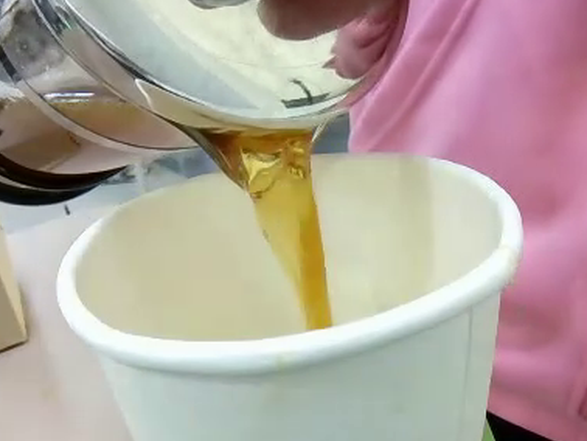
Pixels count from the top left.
How far do you reckon point (x=556, y=224) is from point (x=65, y=348)? In metres, please. Roughly is fine. Format: JSON
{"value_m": 0.40}
In this image, is point (x=65, y=348) over 0.6 m away from the camera? Format: JSON
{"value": false}
From this vantage point, how far off is point (x=67, y=379)? In metres, please. Roughly is fine. Format: JSON
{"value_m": 0.41}
What distance separates point (x=578, y=117) from the camera? In metres, please. Roughly is fine. Format: JSON
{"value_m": 0.22}
need distance point (x=55, y=413) to point (x=578, y=117)
In metres, please. Roughly is fine. Format: JSON
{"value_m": 0.38}
Does point (x=556, y=224) fall at a range of less than 0.5 m from the camera? Format: JSON
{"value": true}
Quick one: depth of point (x=20, y=247)? In metres, please. Roughly is fine. Format: JSON
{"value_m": 0.71}
